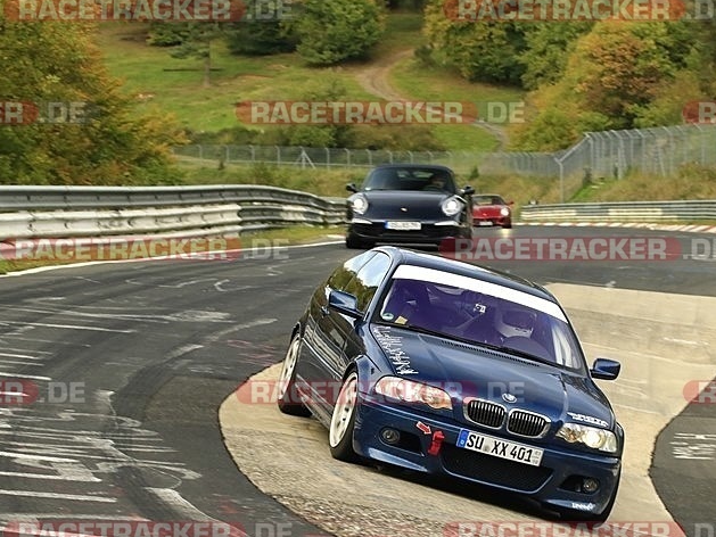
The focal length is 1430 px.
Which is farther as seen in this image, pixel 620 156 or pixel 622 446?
pixel 620 156

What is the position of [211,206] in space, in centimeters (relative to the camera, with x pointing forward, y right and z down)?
(2806, -287, -121)

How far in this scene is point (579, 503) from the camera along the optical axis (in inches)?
348

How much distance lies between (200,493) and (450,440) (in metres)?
1.72

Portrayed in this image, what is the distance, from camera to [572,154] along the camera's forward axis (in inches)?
2893

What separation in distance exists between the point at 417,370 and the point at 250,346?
5.68m

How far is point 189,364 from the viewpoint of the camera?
41.4 ft

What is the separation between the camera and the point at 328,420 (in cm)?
966

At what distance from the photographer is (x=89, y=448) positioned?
8599 mm

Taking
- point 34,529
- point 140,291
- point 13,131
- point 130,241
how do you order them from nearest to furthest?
1. point 34,529
2. point 140,291
3. point 130,241
4. point 13,131

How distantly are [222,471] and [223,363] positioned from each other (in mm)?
4729

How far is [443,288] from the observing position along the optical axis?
33.7 ft

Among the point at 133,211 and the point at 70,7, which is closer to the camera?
the point at 133,211

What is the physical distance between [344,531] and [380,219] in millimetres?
15228

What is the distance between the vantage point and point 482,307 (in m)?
10.2

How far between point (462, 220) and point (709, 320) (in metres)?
5.25

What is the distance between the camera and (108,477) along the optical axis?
7805mm

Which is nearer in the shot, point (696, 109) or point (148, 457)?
point (148, 457)

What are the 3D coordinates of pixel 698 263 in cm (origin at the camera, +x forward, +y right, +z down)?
(2559, 611, -9)

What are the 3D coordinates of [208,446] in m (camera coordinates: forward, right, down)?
(9.21, -0.96, 1.15)

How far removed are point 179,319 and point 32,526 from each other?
8.89m

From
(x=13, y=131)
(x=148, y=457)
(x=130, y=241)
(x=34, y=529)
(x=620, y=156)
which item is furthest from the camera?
(x=620, y=156)

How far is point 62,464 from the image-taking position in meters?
8.04
